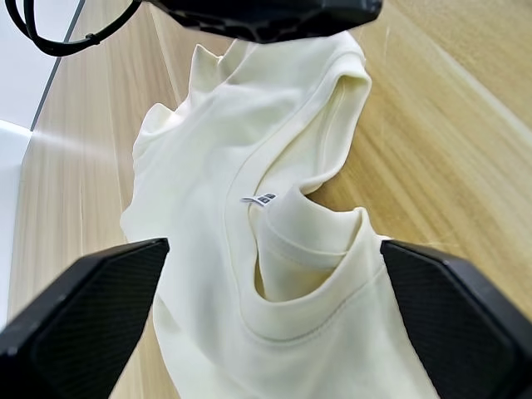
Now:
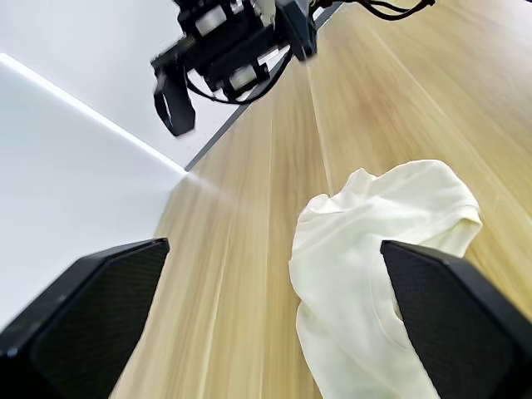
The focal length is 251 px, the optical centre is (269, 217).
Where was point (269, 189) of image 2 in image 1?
[111, 122]
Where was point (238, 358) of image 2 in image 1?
hidden
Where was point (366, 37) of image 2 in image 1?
out of view
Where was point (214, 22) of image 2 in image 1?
out of view
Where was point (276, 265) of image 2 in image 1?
hidden
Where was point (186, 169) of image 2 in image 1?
[31, 128]
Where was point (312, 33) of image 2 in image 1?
moved
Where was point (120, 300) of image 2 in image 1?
on the gripper
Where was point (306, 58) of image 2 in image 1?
moved
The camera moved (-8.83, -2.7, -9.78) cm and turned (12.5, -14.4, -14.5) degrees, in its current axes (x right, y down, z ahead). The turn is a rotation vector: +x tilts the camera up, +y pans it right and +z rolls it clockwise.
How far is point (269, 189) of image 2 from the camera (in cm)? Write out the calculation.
Match in image 1: (111, 122)
Lens distortion: small
Without the rotation = (111, 122) rotated by (-12.5, 14.4, 14.5) degrees = (212, 164)
Disparity in x = 212 - 269 = -57 px
Pixels from centre = 212 - 269 = -57 px
Depth = (focal length · move right - pixels from centre · move ahead) / disparity = (251 · (-8.83) - (-57) · (-9.78)) / (-57) = (-2216.33 - 557.46) / (-57) = -2773.79 / (-57) = 48.7 cm
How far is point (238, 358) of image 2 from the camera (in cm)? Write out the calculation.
Match in image 1: hidden, so can't triangulate
Estimated depth ≈ 34.0 cm
